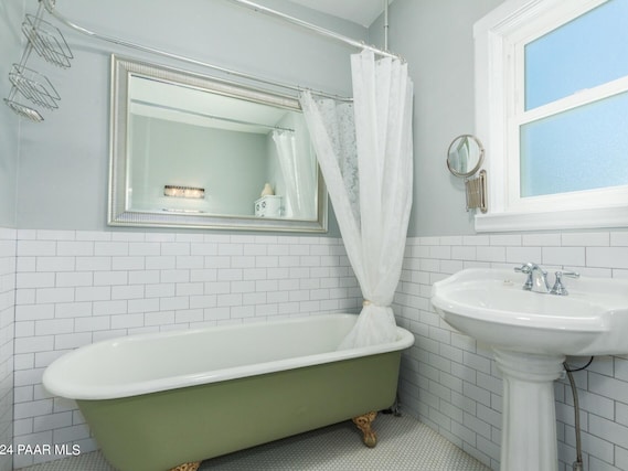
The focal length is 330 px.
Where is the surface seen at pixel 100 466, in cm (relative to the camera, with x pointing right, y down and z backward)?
(-107, 116, -169)

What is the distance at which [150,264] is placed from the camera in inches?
76.2

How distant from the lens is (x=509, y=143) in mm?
1650

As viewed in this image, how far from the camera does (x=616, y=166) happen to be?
4.16 ft

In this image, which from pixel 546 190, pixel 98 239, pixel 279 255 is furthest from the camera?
pixel 279 255

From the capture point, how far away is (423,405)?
2017 mm

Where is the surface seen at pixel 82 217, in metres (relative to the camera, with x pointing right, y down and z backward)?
(-1.25, -0.10, -1.82)

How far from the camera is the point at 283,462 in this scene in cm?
166

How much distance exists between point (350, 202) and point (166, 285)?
1.22m

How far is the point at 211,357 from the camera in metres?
1.98

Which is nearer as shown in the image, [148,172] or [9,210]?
[9,210]

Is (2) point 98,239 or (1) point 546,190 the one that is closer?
(1) point 546,190

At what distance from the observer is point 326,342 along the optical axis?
2260mm

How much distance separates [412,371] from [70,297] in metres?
2.04

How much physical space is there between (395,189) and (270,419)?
136 centimetres

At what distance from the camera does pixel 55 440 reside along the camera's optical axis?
174 cm

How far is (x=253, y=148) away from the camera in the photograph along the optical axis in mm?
2233

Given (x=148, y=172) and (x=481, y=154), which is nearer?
(x=481, y=154)

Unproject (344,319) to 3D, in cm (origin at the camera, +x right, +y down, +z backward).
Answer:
(22, 59, -231)

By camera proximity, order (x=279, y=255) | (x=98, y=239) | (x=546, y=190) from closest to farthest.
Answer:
(x=546, y=190), (x=98, y=239), (x=279, y=255)

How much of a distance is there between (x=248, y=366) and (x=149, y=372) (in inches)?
29.6

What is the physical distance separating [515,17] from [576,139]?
25.9 inches

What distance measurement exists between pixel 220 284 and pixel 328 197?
3.23ft
